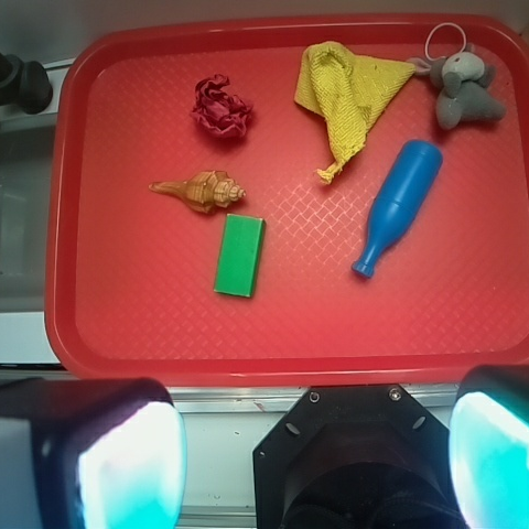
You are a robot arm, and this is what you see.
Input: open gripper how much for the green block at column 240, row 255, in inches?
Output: 1.3
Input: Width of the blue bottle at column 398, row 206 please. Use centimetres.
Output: 3.4
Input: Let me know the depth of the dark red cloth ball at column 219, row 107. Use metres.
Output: 0.272
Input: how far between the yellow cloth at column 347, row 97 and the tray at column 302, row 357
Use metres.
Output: 0.199
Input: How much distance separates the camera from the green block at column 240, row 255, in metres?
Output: 0.281
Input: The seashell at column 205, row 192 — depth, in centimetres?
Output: 27.1
